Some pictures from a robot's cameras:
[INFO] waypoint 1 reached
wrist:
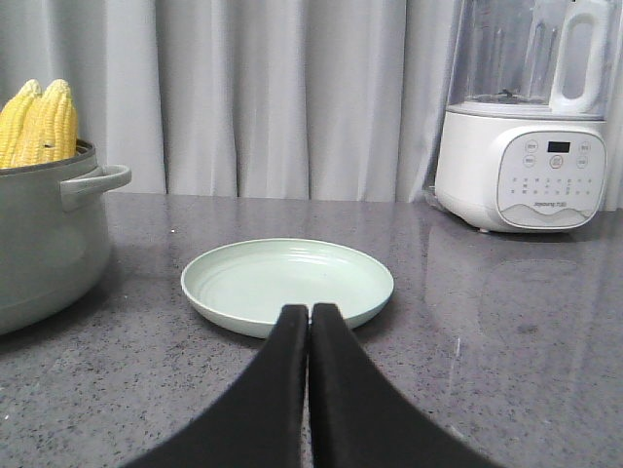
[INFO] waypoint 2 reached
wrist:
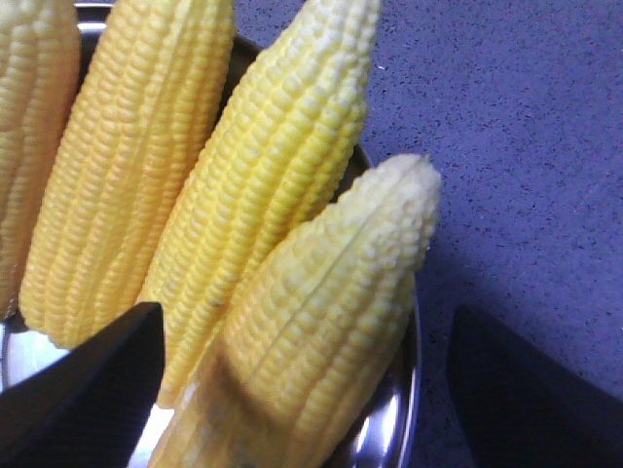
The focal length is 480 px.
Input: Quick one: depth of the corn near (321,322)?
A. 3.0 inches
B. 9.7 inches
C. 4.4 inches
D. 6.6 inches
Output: C
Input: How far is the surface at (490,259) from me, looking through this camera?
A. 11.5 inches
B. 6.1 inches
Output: A
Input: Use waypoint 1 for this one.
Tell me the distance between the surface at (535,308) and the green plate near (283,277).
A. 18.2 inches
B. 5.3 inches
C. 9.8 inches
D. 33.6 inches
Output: C
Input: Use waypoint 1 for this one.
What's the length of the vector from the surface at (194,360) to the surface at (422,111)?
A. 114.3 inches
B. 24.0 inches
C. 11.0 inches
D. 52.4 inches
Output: B
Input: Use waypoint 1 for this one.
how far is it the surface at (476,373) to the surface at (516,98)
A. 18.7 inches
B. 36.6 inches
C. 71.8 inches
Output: A
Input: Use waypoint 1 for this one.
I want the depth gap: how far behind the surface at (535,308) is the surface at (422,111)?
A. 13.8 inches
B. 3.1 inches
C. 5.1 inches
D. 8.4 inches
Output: A
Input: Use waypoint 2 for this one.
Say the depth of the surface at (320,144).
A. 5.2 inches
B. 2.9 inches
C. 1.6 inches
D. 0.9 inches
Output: A
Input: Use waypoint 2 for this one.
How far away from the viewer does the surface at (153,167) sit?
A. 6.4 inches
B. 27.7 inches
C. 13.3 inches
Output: A
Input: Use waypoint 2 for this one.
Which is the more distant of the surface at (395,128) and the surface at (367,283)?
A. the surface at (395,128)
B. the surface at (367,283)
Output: A
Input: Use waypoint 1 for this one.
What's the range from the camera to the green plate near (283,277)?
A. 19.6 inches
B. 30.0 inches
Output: A
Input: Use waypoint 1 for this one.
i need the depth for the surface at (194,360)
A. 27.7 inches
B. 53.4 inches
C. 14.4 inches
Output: C
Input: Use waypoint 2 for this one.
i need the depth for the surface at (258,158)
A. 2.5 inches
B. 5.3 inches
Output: B
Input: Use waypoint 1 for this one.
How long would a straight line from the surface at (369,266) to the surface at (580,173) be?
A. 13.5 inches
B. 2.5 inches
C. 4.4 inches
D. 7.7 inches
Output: A
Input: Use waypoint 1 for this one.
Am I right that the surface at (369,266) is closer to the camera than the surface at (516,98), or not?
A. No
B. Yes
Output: B
